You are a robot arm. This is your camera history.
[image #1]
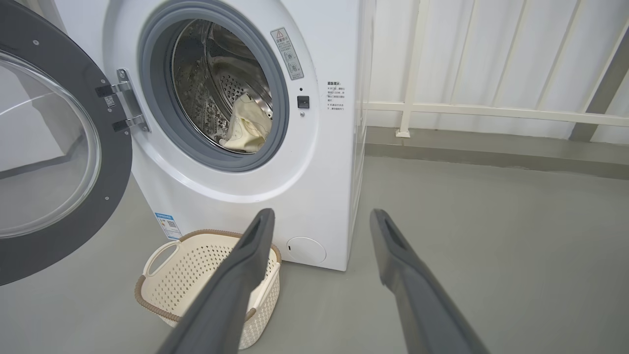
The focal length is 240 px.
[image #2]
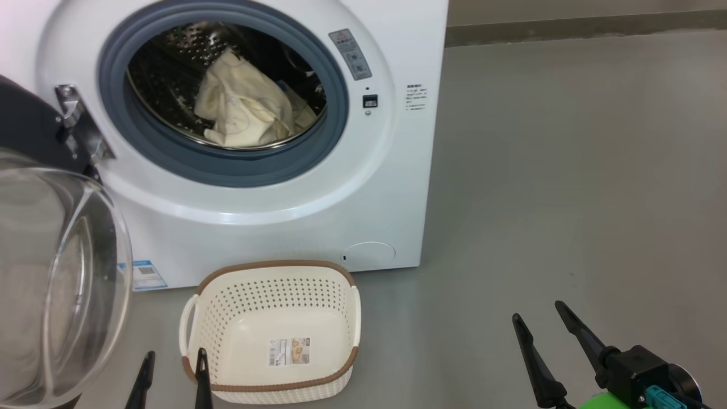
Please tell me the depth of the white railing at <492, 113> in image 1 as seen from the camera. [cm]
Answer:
Approximately 104.9 centimeters
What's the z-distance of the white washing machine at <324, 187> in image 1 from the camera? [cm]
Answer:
Approximately 48.2 centimeters
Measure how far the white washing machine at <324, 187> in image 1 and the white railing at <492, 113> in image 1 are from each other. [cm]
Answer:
Approximately 100.3 centimeters
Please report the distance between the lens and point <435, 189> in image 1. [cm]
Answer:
Approximately 95.9 centimeters
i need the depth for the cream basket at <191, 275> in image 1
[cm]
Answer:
Approximately 60.9 centimeters
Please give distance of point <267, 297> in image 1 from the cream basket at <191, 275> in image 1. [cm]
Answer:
Approximately 26.6 centimeters
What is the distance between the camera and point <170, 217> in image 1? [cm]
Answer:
Approximately 67.2 centimeters
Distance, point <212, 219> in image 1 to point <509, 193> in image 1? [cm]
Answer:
Approximately 106.4 centimeters
